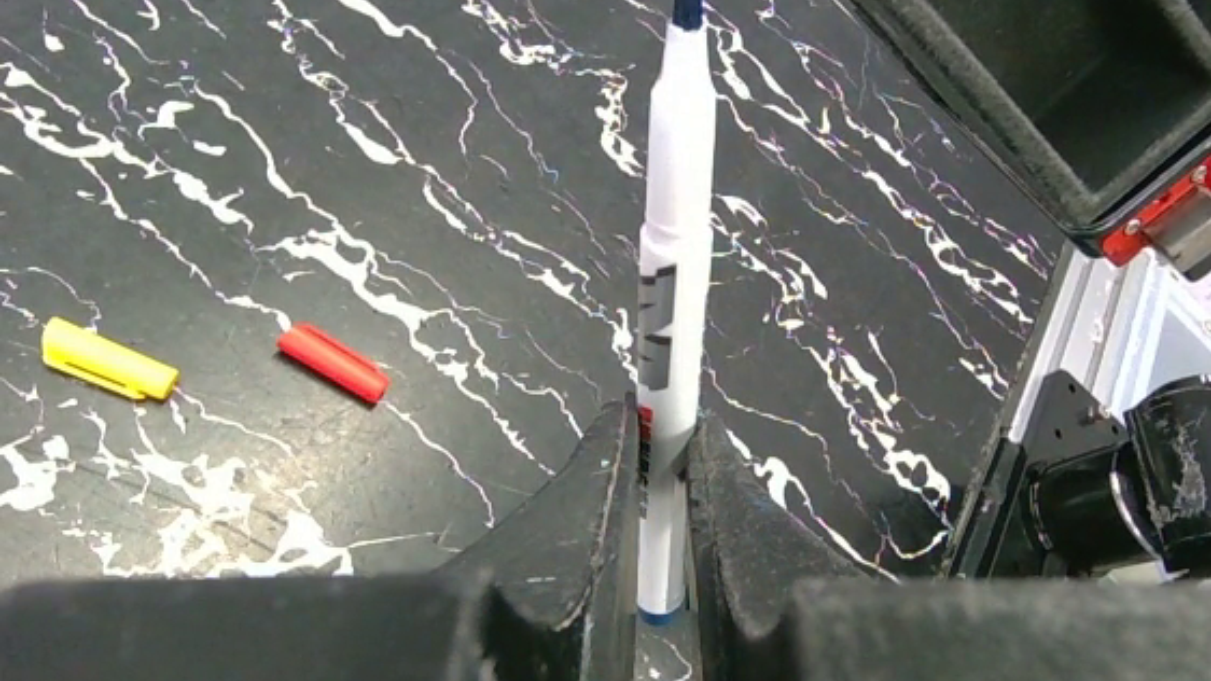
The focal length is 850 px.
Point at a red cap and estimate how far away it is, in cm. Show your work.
Position in the image: (304, 343)
Edges: (285, 332), (384, 390)
Size in pixels = sqrt((384 - 285)^2 + (390 - 332)^2) = 115 px
Physical size: about 4.2 cm
Depth = focal length * physical size / size in pixels = 850 * 4.2 / 115 = 31.0 cm
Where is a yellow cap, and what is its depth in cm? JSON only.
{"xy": [74, 352], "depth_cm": 27.7}
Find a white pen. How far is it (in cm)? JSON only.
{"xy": [677, 233], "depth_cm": 11.1}
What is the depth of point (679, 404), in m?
0.130
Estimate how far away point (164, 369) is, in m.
0.288
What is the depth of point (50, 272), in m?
0.292
